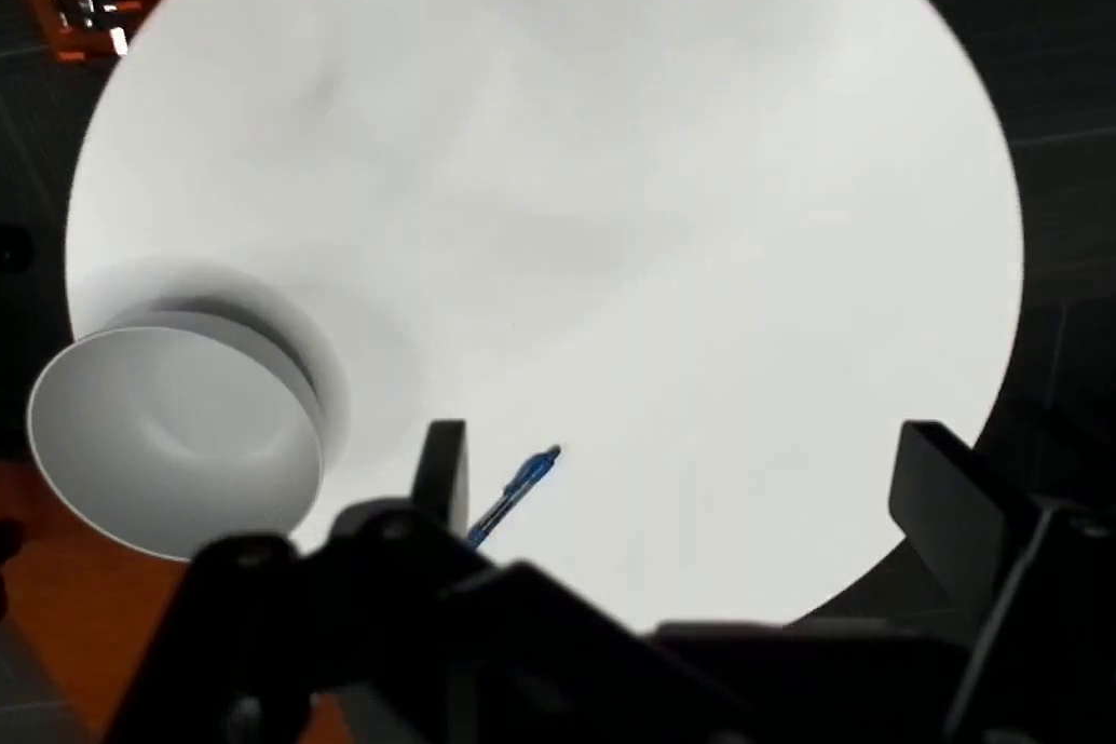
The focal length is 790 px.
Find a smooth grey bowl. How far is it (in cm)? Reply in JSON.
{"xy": [176, 436], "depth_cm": 53.5}
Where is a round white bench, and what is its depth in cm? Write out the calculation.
Pixel: (718, 249)
Edge pixels: (68, 298), (1020, 298)
Size in pixels = 1020 - 68 = 952 px
Actual size ≈ 60.2 cm
Distance = focal length * actual size / size in pixels = 790 * 60.2 / 952 = 50.0 cm
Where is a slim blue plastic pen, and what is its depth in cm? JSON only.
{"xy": [515, 495], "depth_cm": 56.2}
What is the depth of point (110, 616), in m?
1.70
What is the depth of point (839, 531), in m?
0.59
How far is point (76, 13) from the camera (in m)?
1.10
